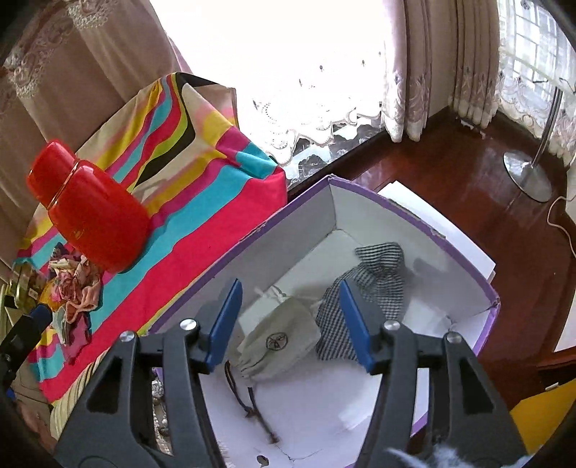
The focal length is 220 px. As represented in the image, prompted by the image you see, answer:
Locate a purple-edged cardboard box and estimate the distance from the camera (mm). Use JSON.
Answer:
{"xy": [334, 211], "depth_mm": 307}

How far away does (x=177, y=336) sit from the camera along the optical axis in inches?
2.64

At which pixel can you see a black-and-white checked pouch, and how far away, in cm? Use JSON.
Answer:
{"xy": [373, 284], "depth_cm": 24.3}

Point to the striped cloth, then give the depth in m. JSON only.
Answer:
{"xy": [202, 230], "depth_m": 0.279}

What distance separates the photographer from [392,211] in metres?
0.220

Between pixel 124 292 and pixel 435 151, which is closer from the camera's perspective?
pixel 124 292

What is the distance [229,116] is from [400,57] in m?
0.765

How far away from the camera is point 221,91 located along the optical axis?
14.18 inches

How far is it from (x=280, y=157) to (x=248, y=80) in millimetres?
401

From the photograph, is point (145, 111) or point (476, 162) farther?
point (476, 162)

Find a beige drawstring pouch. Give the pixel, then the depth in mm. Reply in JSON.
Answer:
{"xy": [280, 338], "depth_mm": 258}

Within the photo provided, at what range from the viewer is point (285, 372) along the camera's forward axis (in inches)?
9.49

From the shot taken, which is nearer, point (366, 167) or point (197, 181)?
point (197, 181)

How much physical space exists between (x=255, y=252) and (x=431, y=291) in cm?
22.0

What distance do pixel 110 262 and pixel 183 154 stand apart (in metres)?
0.263

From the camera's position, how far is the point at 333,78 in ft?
2.682

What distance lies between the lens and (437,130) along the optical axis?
3.677 ft

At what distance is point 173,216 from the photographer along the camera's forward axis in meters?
0.311

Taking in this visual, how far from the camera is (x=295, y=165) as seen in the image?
1093 millimetres

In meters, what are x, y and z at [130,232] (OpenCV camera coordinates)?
(-0.239, 0.010, 0.268)

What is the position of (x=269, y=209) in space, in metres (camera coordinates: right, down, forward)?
(-0.026, -0.019, 0.268)
